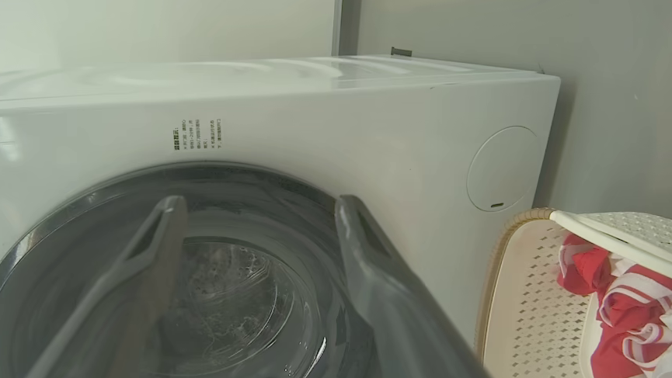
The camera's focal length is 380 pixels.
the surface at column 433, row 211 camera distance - 19 inches.
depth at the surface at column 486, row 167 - 19 inches.
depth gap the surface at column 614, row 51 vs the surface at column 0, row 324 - 6 inches.
